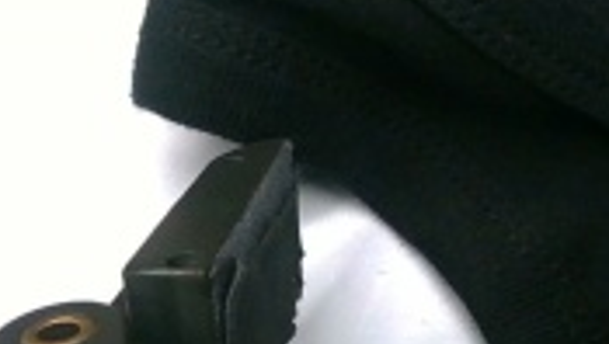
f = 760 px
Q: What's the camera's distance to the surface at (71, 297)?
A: about 0.118 metres
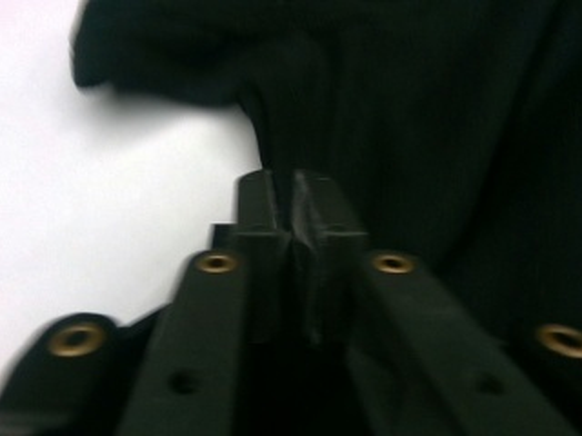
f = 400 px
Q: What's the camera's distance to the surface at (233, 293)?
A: about 0.067 metres
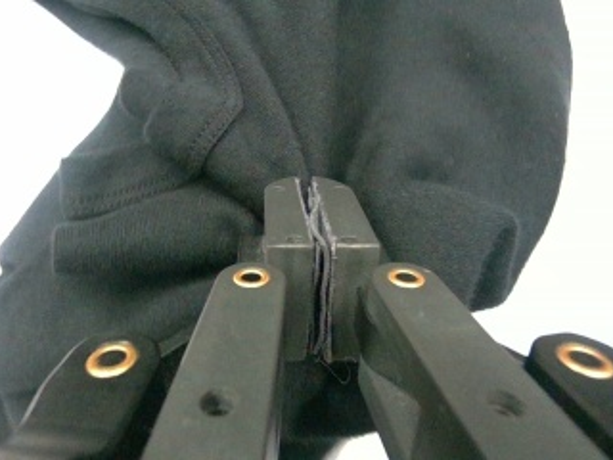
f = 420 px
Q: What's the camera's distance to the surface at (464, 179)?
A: about 0.134 metres
